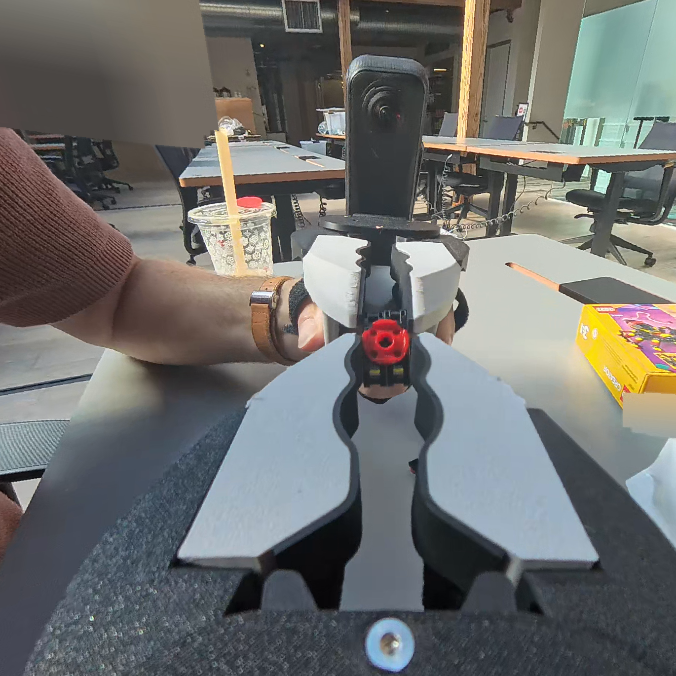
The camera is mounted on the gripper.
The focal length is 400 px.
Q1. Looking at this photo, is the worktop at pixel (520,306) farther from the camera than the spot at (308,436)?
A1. yes

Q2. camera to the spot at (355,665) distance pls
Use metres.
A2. 0.045 m

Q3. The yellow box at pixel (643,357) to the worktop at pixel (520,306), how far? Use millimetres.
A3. 223 mm

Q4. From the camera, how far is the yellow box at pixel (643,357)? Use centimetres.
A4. 28.9 cm

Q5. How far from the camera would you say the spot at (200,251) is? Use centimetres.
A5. 229.6 cm

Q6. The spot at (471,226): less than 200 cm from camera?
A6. no

